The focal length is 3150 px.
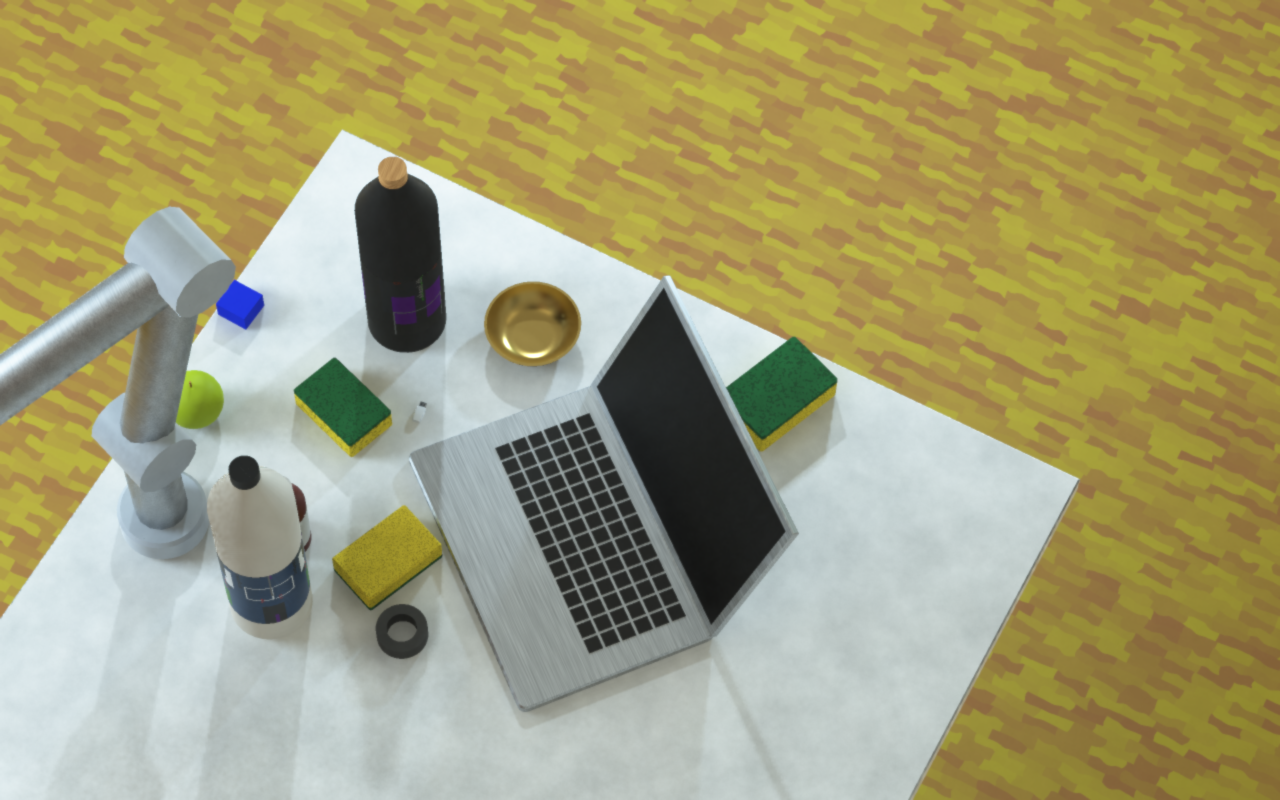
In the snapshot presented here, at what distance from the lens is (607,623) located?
3322mm

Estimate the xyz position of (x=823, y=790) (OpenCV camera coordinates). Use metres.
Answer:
(0.189, 0.403, 3.251)

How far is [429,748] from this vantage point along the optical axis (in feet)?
10.715

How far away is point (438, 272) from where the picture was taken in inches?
133.29

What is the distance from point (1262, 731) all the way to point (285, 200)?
1532 mm

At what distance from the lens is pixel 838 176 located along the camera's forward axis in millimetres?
4479

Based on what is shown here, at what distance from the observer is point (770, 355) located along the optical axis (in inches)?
135.88

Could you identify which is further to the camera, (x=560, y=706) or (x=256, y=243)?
(x=256, y=243)

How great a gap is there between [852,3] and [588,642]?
1597 millimetres

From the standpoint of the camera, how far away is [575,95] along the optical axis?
178.61 inches

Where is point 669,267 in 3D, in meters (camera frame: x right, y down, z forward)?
(0.041, -0.185, 4.404)

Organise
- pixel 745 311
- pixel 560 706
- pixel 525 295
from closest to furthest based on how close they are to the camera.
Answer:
pixel 560 706
pixel 525 295
pixel 745 311

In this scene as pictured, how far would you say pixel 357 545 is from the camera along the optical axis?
3342 millimetres

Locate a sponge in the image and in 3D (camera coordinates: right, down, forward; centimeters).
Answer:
[781, 392], at (15.4, -0.8, 343.0)

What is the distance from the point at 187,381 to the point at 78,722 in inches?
15.29

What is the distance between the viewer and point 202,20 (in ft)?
15.050

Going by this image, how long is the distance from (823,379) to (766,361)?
66mm

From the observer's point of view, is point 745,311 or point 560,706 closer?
point 560,706
